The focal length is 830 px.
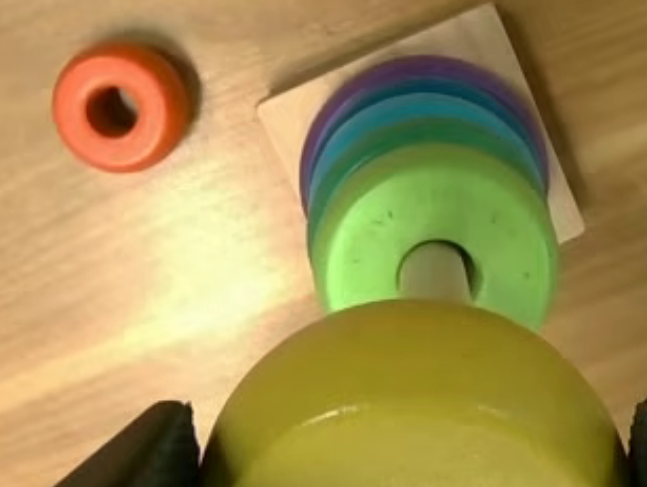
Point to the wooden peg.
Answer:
(435,270)

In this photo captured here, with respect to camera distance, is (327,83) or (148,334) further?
(148,334)

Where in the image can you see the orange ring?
(154, 140)

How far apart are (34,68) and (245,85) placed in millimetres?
73

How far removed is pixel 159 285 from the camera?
0.310 metres

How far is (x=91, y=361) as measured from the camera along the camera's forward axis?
322 millimetres

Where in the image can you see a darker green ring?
[405,142]

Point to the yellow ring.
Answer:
[416, 388]

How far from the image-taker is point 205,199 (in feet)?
0.979

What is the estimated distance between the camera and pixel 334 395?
0.083 m

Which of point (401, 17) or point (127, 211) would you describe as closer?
point (401, 17)

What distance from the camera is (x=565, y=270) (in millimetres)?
296

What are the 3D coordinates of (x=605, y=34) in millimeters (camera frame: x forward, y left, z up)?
(268, -96, 71)

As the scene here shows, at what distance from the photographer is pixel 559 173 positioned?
0.872ft

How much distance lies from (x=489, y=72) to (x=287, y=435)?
0.187 m

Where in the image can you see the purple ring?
(405, 70)

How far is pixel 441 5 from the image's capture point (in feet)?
0.884

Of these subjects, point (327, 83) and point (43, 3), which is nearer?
point (327, 83)

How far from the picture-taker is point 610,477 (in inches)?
3.30

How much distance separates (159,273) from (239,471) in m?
0.229

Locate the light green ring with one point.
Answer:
[363, 230]

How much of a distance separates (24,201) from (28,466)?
0.350 feet

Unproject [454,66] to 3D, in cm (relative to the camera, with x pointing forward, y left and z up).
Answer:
(23.7, -3.8, 5.2)
